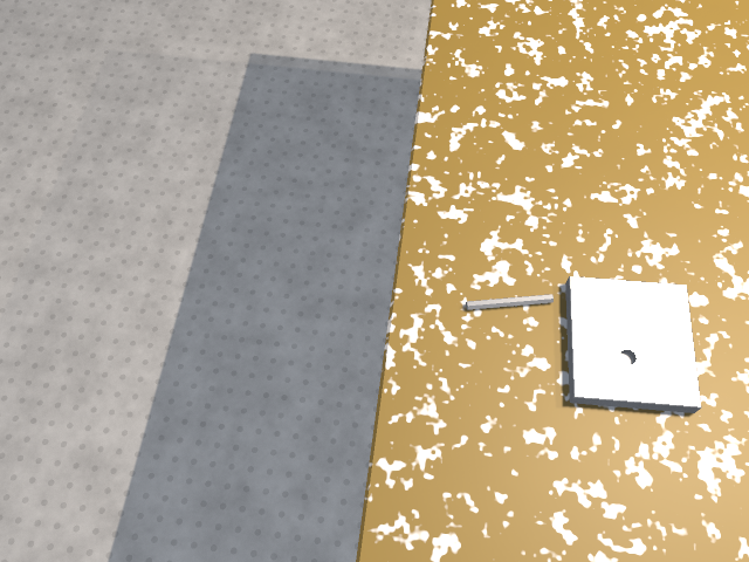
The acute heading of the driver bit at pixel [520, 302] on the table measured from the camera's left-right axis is 5°.
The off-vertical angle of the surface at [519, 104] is 90°.
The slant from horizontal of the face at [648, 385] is 0°.
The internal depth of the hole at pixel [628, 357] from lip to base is 0.5 cm.
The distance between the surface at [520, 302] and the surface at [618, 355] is 6.3 cm.
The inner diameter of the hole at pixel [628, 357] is 0.9 cm.
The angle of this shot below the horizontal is 63°.
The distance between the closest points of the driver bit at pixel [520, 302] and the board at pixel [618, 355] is 0.8 cm.
